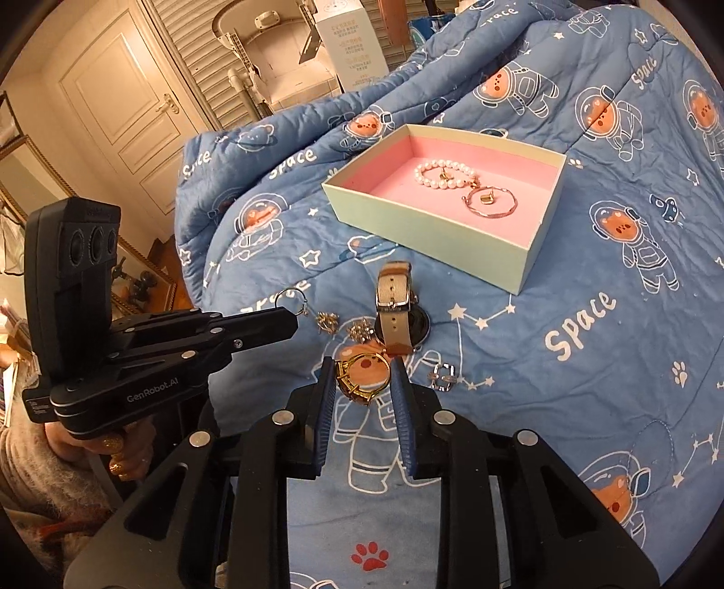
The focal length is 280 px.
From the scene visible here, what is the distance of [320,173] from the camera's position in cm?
34.9

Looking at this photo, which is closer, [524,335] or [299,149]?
[524,335]

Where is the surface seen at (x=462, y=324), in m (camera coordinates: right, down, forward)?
(0.070, 0.022, 0.184)

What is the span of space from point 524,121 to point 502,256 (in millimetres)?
250

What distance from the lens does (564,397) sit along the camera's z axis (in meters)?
0.13

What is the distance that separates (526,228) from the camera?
0.21m

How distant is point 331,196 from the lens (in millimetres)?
262

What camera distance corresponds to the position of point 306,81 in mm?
960

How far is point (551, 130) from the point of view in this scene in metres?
0.25

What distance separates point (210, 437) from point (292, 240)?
24.6 centimetres

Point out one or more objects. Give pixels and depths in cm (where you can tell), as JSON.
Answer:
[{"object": "silver earring", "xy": [444, 377], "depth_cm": 16.6}, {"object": "pearl bracelet", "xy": [446, 175]}, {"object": "white door", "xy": [131, 104]}, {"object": "beige-strap watch", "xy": [396, 313], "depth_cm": 15.6}, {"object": "gold ring", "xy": [360, 378]}, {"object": "thin bangle", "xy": [491, 204]}]

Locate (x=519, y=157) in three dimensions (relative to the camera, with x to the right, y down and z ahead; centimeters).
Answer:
(16.3, -13.9, 22.9)

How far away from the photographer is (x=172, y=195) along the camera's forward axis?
177.1 centimetres

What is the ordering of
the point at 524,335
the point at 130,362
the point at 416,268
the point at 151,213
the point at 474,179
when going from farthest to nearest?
the point at 151,213, the point at 474,179, the point at 416,268, the point at 524,335, the point at 130,362

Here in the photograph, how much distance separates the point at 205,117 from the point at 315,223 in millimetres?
1398

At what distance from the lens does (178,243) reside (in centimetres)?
36.9

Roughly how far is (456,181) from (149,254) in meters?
2.60

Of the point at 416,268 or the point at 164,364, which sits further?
the point at 416,268
